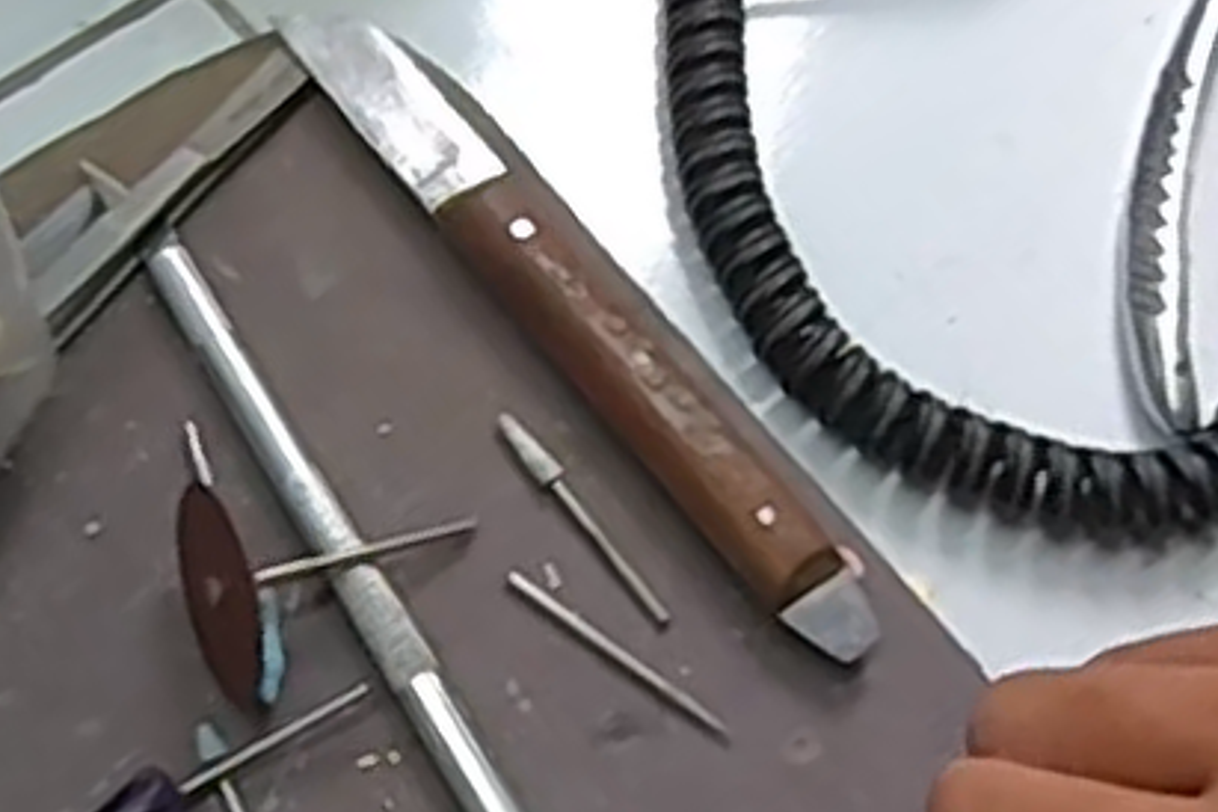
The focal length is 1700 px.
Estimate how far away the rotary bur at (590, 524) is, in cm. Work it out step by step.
Edges: (498, 416), (672, 621)
Real span across the view ~ 4.5 cm
Span in pixels = sqrt((672 - 498)**2 + (621 - 416)**2) = 269 px
Depth = focal length * real span / span in pixels = 1700 * 4.5 / 269 = 28.4 cm
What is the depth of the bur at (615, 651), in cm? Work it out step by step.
Edges: (507, 574), (727, 738)
Real span across the view ~ 4.4 cm
Span in pixels = sqrt((727 - 507)**2 + (738 - 574)**2) = 274 px
Depth = focal length * real span / span in pixels = 1700 * 4.4 / 274 = 27.3 cm
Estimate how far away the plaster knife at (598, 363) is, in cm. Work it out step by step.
Edges: (326, 25), (870, 655)
Real span across the view ~ 14.6 cm
Span in pixels = sqrt((870 - 326)**2 + (655 - 25)**2) = 832 px
Depth = focal length * real span / span in pixels = 1700 * 14.6 / 832 = 29.8 cm
